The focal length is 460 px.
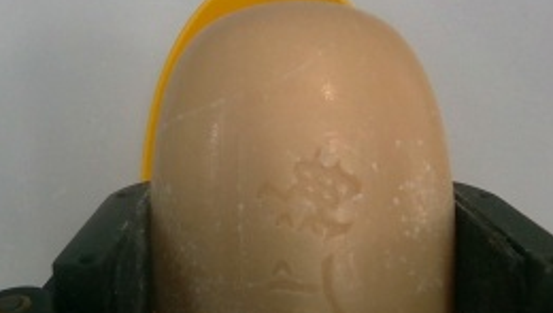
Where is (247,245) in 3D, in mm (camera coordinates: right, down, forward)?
(-4, 14, 71)

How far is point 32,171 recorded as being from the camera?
0.570 feet

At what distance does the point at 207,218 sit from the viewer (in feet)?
0.238

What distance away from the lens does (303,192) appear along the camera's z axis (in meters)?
0.071

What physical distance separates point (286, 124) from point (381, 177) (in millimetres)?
18

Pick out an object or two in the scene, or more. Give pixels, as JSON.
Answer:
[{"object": "orange-yellow dish", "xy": [190, 54]}]

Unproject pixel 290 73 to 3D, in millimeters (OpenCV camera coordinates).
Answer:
(2, -13, 75)

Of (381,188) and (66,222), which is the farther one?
(66,222)

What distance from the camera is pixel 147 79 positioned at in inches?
7.17

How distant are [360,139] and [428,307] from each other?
31 millimetres

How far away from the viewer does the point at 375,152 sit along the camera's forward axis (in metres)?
0.075

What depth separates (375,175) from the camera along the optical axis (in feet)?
0.243

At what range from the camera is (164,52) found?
0.184 m

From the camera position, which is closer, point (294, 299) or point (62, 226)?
point (294, 299)

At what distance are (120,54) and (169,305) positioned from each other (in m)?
0.131

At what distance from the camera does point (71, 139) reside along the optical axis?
0.176m
